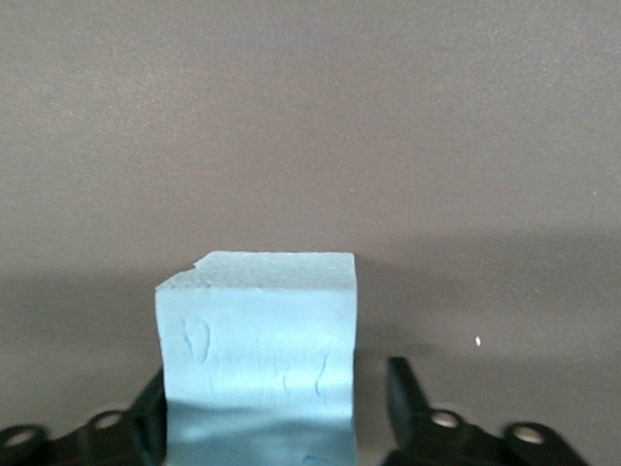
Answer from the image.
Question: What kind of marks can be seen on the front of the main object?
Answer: Shallow curved dents and creases

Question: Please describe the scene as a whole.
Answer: A light blue block with a chipped upper corner stands at the lower part of the view, with a black gripper finger on either side. The background is a smooth grey surface with soft shadows and a small bright speck on the right. No other sizeable objects are visible.

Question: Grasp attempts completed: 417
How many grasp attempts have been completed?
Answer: A total of 417 grasp attempts have been completed.

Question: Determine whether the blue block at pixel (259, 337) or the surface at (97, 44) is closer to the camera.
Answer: Should be the blue block at pixel (259, 337).

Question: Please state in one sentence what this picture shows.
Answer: The picture shows a pale blue, foam-like block between two black gripper fingers, against a plain grey surface.

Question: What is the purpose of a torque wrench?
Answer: A torque wrench is used to tighten a fastener to a specified torque.

